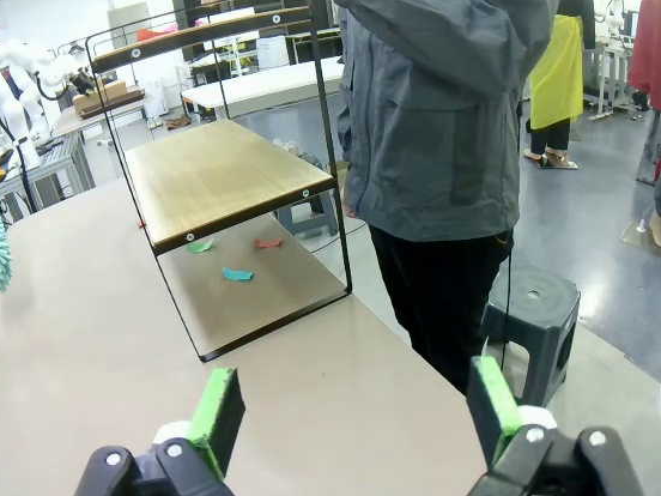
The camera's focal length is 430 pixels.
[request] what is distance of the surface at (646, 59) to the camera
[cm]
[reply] 139.4
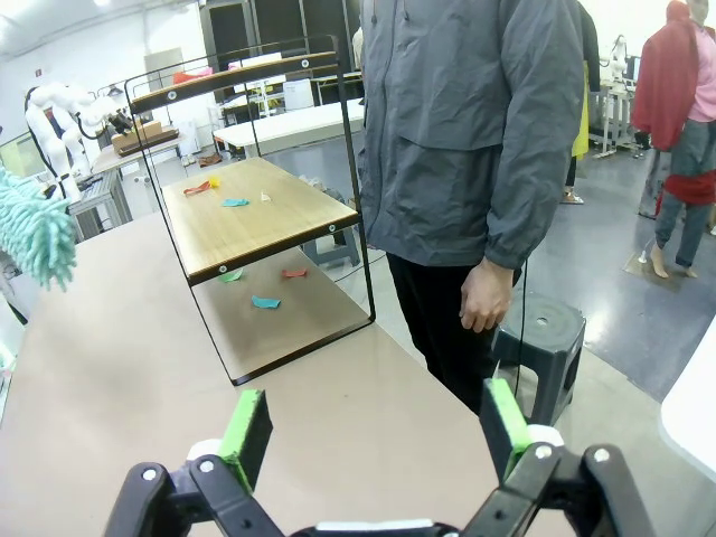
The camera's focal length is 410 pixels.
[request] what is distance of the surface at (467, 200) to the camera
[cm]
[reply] 57.1
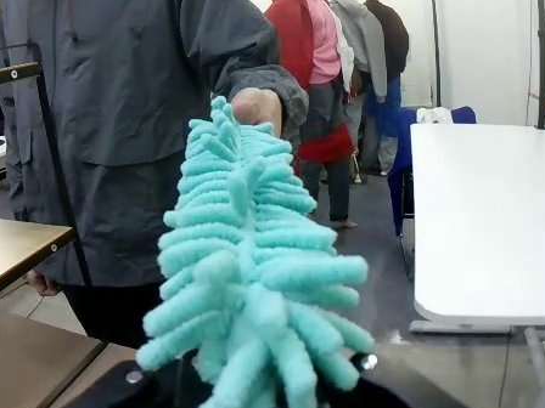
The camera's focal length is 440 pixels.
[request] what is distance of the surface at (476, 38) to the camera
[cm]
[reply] 278.1
